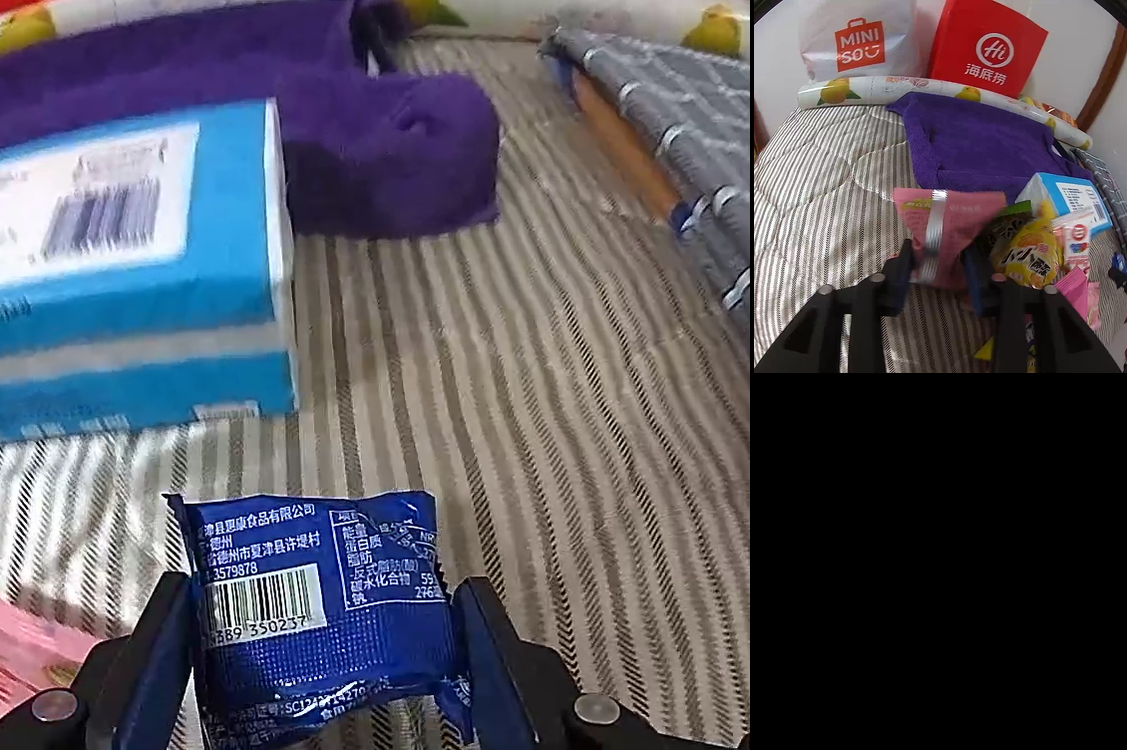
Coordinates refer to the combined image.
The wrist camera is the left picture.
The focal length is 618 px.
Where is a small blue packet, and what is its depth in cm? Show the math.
Pixel: (314, 622)
Edges: (198, 631), (446, 603)
Apparent size = √((446 - 198)² + (631 - 603)²) = 250 px
Real size ≈ 4.4 cm
Distance = focal length × real size / apparent size = 618 × 4.4 / 250 = 10.9 cm
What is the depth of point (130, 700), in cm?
7.4
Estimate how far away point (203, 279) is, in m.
0.134
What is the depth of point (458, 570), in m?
0.150
